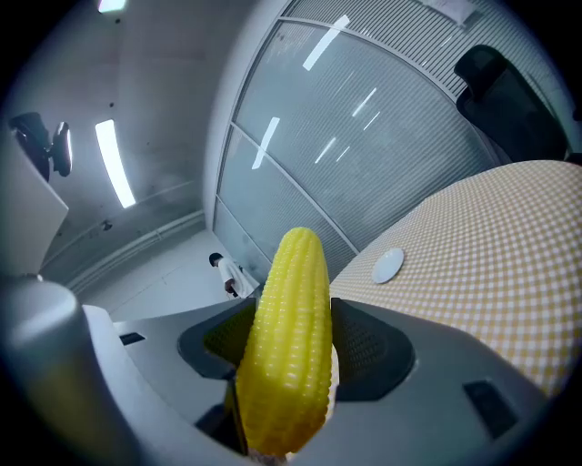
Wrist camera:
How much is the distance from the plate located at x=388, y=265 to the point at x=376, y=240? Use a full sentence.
The distance from the plate located at x=388, y=265 to the point at x=376, y=240 is 31.5 cm.
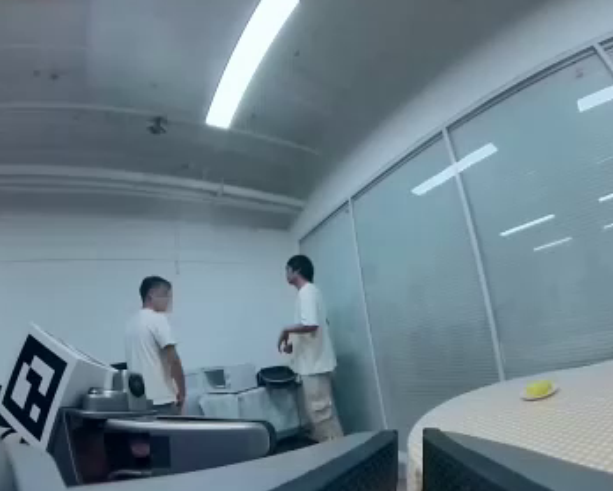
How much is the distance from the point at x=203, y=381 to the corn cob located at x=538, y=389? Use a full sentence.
The distance from the point at x=203, y=381 to the corn cob located at x=538, y=389 is 252.5 cm.
